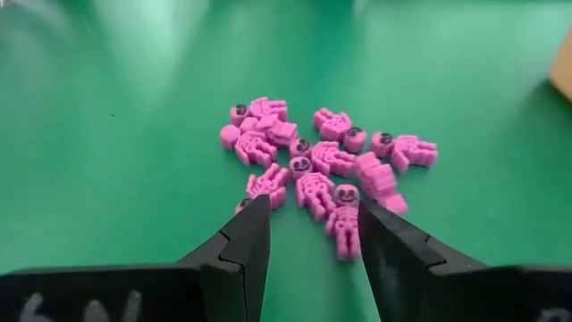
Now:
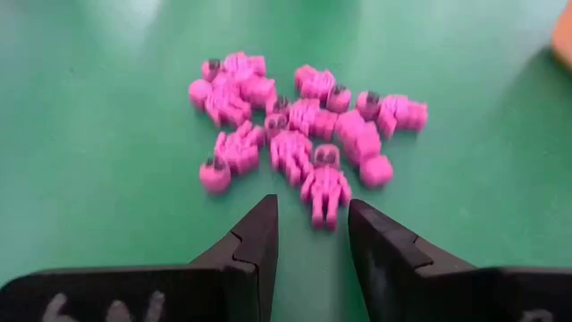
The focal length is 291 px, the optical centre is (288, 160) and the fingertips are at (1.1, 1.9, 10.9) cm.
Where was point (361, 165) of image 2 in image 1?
[378, 200]
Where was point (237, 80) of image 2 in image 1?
[262, 124]
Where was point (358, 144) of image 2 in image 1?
[375, 182]
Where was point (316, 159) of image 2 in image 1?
[338, 198]
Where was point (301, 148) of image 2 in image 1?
[324, 188]
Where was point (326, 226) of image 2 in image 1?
[350, 258]
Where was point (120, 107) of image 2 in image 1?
[157, 151]
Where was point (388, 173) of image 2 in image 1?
[403, 208]
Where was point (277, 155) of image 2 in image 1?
[302, 195]
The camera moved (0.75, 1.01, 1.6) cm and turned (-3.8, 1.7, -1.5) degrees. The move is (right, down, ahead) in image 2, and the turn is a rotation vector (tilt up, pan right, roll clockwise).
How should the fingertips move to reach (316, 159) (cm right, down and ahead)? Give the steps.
In image 1: (338, 198)
Lens distortion: small
Without the rotation = (338, 198) rotated by (3.8, -1.7, 1.5) degrees = (328, 180)
Disparity in y = 180 - 159 = 21 px
Pixels from centre = 180 - 160 = 20 px
Depth = (focal length × move down - pixels from centre × move ahead) / disparity = (291 × 1.01 - 20 × 1.6) / 21 = (293.91 - 32) / 21 = 261.91 / 21 = 12.5 cm
Right of the camera = (x - centre x) × depth / focal length = (316 - 288) × 12.5 / 291 = 1.2 cm
Down from the camera = (y - centre y) × depth / focal length = (159 - 160) × 12.5 / 291 = 0.0 cm
From the fingertips = (right, down, depth) - fingertips = (1.2, 0.0, 12.5) - (1.1, 1.9, 10.9) = (0.1, -1.9, 1.6) cm
Between the fingers? no
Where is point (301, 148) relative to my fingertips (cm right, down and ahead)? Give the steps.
In image 1: (324, 188)
Lens distortion: small
Without the rotation = (324, 188) rotated by (3.8, -1.7, 1.5) degrees = (315, 169)
Disparity in y = 169 - 148 = 21 px
Pixels from centre = 169 - 160 = 9 px
Depth = (focal length × move down - pixels from centre × move ahead) / disparity = (291 × 1.01 - 9 × 1.6) / 21 = (293.91 - 14.4) / 21 = 279.51 / 21 = 13.3 cm
Right of the camera = (x - centre x) × depth / focal length = (301 - 288) × 13.3 / 291 = 0.6 cm
Down from the camera = (y - centre y) × depth / focal length = (148 - 160) × 13.3 / 291 = -0.5 cm
From the fingertips = (right, down, depth) - fingertips = (0.6, -0.5, 13.3) - (1.1, 1.9, 10.9) = (-0.5, -2.4, 2.4) cm
Between the fingers? no
